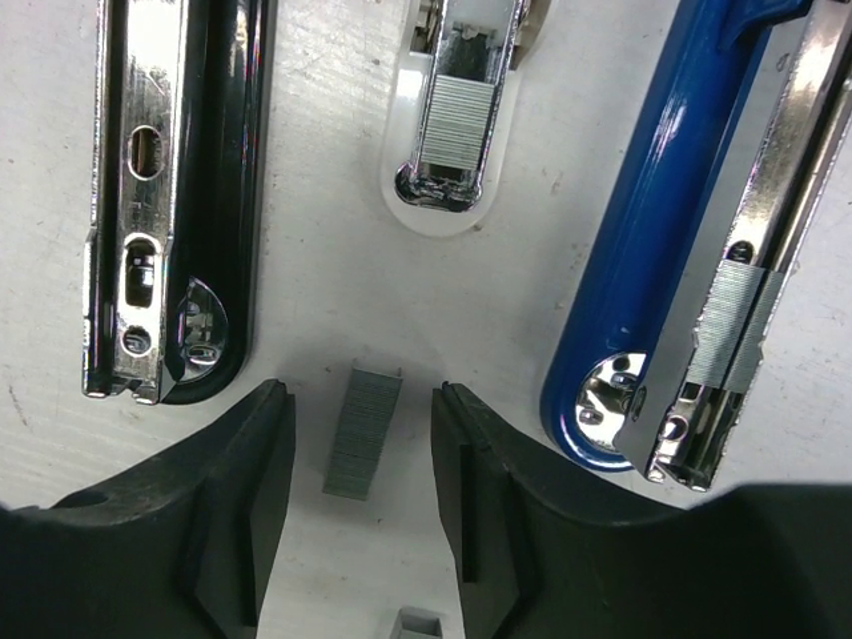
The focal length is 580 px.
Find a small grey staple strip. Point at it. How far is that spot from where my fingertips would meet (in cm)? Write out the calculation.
Where the fingertips would meet: pixel (362, 389), depth ~ 14.9 cm
Small grey staple strip: pixel (372, 389), depth ~ 15.1 cm
Forward = object depth - fingertip depth = 15.1 - 14.9 = 0.2 cm
Right of the fingertips ~ 0.3 cm
Down from the fingertips ~ 0.0 cm
Total distance = sqrt(forward**2 + right**2 + down**2) = sqrt(0.2**2 + 0.3**2 + 0.0**2) = 0.4 cm
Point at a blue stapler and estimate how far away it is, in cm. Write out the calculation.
Pixel: (767, 60)
Edge pixels: (617, 181), (797, 254)
Apparent span = sqrt((797 - 617)**2 + (254 - 181)**2) = 194 px
Physical span ~ 4.0 cm
Distance from the camera = focal length * physical span / apparent span = 580 * 4.0 / 194 = 12.0 cm
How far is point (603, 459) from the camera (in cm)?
14.8
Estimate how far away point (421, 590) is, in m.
0.169
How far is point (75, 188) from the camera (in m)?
0.136
